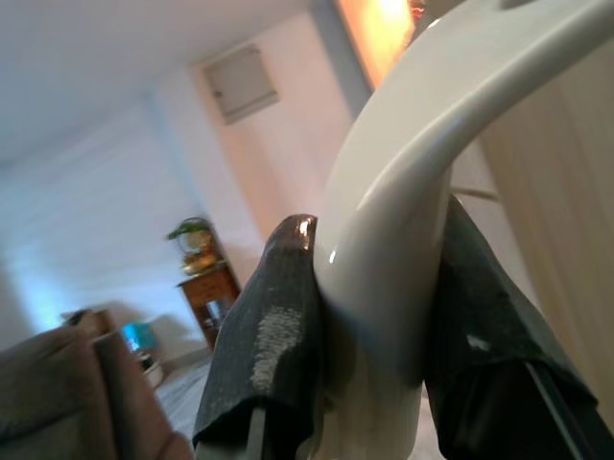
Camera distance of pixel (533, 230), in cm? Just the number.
85.6
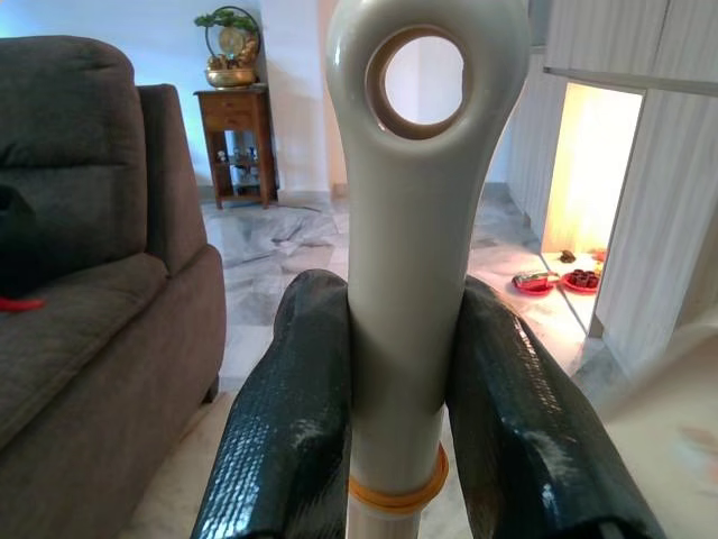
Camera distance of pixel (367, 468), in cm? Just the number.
9.6
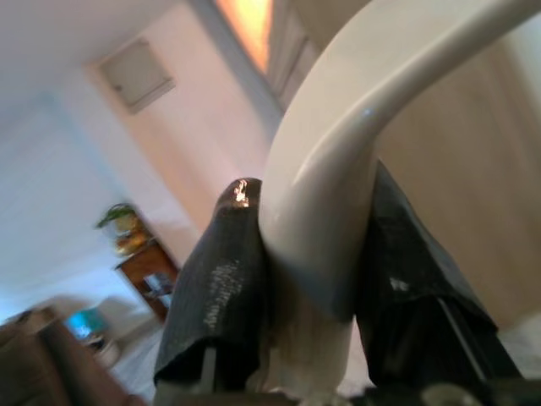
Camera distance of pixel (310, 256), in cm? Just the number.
6.2
